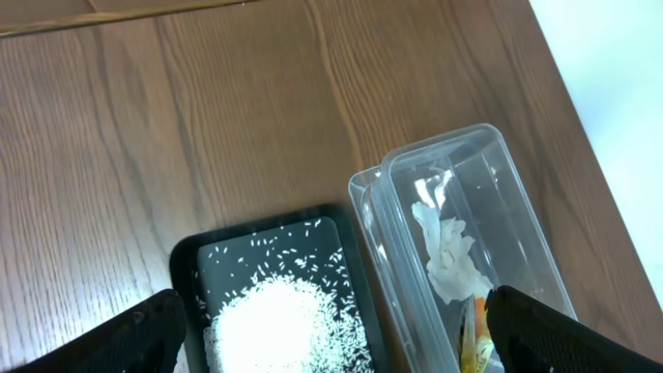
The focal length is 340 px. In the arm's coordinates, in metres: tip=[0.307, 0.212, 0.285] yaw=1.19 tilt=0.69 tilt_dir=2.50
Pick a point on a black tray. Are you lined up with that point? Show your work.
Black tray: pixel (192, 274)
Where the gripper would land, going straight down: (278, 269)
Offset right in the picture ~ -0.092 m
Offset up in the picture ~ -0.006 m
Picture right, in the arm's axes = (cos(yaw), sin(yaw)) = (cos(1.19), sin(1.19)) = (0.372, 0.928)
Picture up, in the arm's axes = (-sin(yaw), cos(yaw)) = (-0.928, 0.372)
Move = offset right * picture right + offset up * picture up = -0.092 * (0.372, 0.928) + (-0.006) * (-0.928, 0.372) = (-0.029, -0.088) m
Goal = tip + move = (0.307, 0.212) + (-0.029, -0.088) = (0.278, 0.124) m
Length of the move = sqrt((-0.029)**2 + (-0.088)**2) = 0.093 m
Lined up (within 0.02 m)? 0.093 >= 0.02, so no
